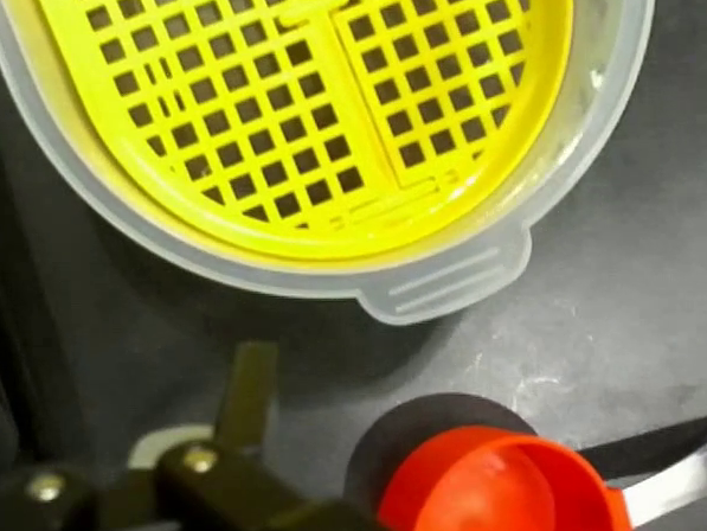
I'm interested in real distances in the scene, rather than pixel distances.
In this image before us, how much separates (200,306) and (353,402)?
0.062 meters

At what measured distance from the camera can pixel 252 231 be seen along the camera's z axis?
27.8cm

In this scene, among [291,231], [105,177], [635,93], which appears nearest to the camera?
[105,177]

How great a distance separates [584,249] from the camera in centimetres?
30.8

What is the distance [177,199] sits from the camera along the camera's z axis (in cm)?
27.5

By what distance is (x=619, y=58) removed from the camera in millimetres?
238

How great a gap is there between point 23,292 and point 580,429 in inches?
7.82

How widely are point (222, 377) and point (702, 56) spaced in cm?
20.4

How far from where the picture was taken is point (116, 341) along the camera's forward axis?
294 mm

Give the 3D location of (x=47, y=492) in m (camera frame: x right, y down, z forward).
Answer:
(-0.037, 0.027, 0.104)

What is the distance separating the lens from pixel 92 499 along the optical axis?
10.7 cm

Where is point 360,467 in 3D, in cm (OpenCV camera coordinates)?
(0.2, 7.1, 30.2)

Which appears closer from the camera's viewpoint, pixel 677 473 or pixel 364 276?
pixel 364 276

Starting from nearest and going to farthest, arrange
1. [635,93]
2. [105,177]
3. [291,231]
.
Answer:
[105,177]
[291,231]
[635,93]

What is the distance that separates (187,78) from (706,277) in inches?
7.60

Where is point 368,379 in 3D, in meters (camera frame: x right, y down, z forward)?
(0.005, 0.040, 0.302)

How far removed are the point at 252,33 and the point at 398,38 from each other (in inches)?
1.85

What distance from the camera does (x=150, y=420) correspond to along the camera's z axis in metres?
0.296

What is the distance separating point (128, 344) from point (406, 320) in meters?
0.109

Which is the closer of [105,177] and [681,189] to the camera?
[105,177]

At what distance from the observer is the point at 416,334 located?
0.303 metres

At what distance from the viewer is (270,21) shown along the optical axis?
10.99 inches

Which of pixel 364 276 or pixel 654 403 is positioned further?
pixel 654 403
